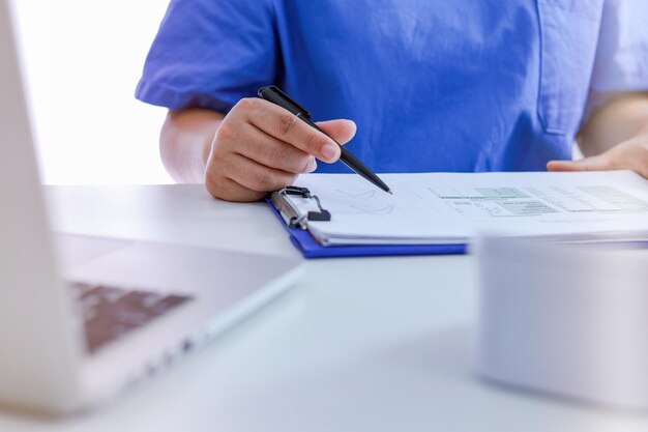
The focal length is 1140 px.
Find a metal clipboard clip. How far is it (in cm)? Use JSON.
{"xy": [294, 211], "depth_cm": 91.3}
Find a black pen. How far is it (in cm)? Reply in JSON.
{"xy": [305, 117], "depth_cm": 101.7}
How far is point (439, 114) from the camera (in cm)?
134.9
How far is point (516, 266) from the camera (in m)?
0.627
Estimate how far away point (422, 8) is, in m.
1.320
